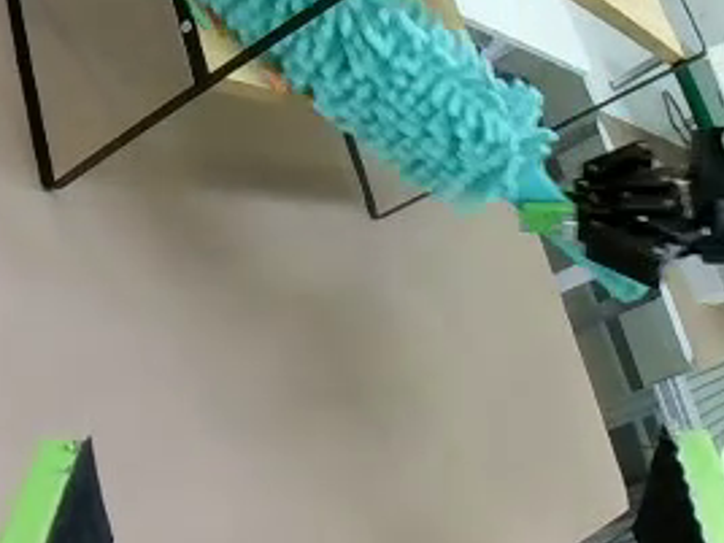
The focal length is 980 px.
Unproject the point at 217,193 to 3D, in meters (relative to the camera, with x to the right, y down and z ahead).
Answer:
(-0.115, -0.062, 0.776)

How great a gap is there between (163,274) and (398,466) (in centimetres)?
27.9

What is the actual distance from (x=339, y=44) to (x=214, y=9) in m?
0.076

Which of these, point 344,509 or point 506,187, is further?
point 344,509

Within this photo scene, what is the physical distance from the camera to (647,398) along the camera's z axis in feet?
6.979

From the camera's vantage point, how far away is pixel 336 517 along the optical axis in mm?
748

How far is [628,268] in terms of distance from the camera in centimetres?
63.4

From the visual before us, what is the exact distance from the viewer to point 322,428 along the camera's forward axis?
777 millimetres

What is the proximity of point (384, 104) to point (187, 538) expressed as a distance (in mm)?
307

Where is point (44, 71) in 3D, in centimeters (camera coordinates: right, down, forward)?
(-22.8, -14.1, 66.6)

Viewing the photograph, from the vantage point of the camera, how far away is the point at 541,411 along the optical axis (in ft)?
3.594

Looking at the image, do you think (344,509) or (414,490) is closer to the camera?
(344,509)

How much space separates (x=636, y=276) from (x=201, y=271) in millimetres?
316

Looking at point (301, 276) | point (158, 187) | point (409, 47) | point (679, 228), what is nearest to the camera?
point (409, 47)

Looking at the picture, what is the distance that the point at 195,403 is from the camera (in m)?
0.675

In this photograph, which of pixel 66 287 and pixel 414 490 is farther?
pixel 414 490

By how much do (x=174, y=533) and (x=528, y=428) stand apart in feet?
1.762

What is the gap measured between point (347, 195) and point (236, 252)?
189mm

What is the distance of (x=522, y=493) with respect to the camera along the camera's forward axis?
3.265 feet

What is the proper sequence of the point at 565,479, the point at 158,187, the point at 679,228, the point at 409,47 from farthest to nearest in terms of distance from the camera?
the point at 565,479 → the point at 158,187 → the point at 679,228 → the point at 409,47

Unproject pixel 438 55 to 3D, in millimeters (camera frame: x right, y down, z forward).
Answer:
(47, -130, 582)

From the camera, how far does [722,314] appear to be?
2.227 m

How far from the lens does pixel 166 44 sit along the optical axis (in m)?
0.794
